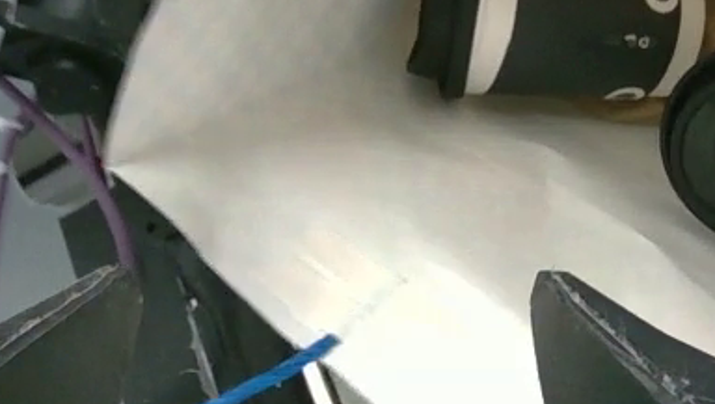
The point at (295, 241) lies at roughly 0.31 meters from the camera.
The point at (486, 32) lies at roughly 0.34 meters from the camera.
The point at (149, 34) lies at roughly 0.28 meters from the camera.
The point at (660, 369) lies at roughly 0.09 meters from the camera.
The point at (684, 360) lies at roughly 0.10 meters from the camera.
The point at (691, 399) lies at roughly 0.08 meters from the camera.
